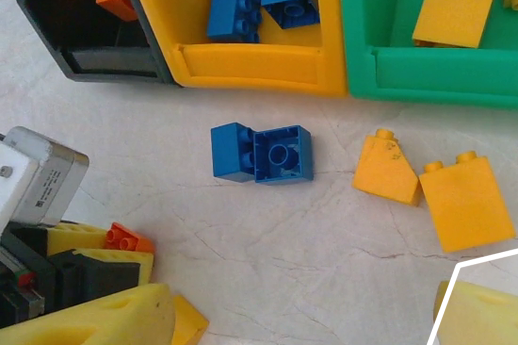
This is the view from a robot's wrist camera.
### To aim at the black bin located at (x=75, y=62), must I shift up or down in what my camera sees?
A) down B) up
B)

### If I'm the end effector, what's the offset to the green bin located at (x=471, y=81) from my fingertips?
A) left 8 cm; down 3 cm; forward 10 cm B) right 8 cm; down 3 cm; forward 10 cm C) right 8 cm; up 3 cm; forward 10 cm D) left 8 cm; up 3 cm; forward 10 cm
C)

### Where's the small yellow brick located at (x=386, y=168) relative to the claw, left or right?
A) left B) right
B)

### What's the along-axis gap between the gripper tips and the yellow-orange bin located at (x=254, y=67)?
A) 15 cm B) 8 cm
A)

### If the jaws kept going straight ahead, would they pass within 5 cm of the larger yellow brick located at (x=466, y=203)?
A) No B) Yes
A)

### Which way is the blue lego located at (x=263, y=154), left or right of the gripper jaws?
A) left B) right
A)

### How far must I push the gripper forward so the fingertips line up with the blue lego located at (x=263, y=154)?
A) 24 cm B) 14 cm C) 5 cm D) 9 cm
B)

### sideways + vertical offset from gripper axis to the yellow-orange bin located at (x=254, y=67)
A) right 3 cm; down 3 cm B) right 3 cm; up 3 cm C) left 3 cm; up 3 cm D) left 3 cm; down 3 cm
C)

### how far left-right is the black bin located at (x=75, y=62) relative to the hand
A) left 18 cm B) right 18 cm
A)

